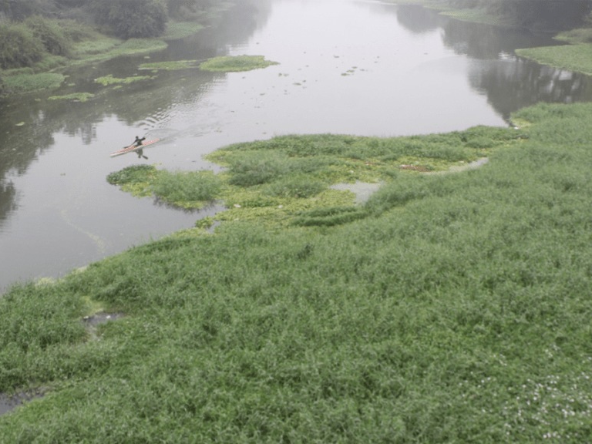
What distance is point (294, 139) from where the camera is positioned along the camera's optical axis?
21523 millimetres

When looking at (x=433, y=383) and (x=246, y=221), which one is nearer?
(x=433, y=383)

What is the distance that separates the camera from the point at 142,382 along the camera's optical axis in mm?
8261

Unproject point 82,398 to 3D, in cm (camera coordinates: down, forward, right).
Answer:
(270, 825, -326)

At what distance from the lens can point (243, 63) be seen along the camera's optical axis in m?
39.7

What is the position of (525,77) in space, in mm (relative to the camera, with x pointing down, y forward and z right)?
(-9297, 33348, 14752)

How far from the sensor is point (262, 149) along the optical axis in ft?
68.2

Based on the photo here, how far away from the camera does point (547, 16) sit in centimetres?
5499

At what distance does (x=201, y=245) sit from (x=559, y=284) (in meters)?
7.81

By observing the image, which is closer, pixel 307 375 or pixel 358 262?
pixel 307 375

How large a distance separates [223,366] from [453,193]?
9.17 meters

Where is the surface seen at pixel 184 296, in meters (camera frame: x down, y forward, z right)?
(1.46, 10.50, -2.18)

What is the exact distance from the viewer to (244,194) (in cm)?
1638

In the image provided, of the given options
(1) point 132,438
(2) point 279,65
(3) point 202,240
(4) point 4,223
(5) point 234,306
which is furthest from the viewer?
(2) point 279,65

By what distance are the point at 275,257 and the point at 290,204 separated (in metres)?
3.99

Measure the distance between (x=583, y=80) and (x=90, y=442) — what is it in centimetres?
3403

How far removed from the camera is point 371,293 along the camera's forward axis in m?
10.2

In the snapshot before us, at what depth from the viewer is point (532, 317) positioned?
29.8 feet

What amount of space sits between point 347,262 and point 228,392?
14.1 feet

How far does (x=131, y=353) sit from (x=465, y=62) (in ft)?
121

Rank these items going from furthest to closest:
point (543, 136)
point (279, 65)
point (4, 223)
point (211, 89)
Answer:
point (279, 65), point (211, 89), point (543, 136), point (4, 223)

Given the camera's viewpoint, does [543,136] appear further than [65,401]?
Yes

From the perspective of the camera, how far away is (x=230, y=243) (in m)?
12.6
